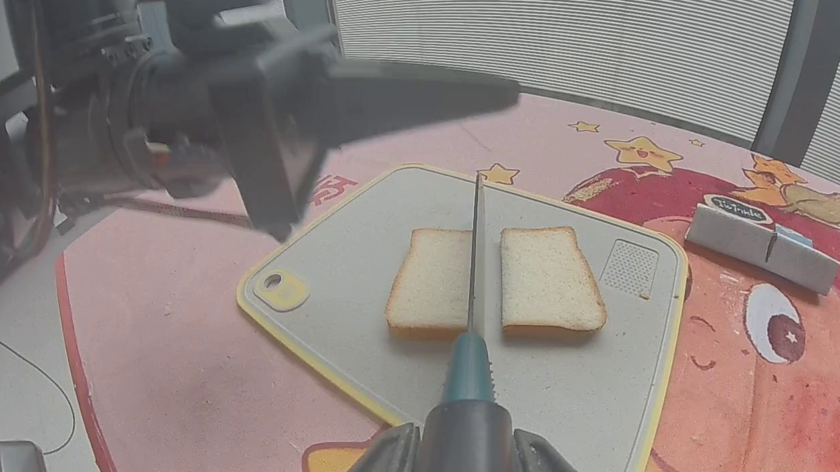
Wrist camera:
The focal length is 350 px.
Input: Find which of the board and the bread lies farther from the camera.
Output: the bread
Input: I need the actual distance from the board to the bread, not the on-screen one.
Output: 2.8 inches
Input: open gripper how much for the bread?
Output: 2.2 inches
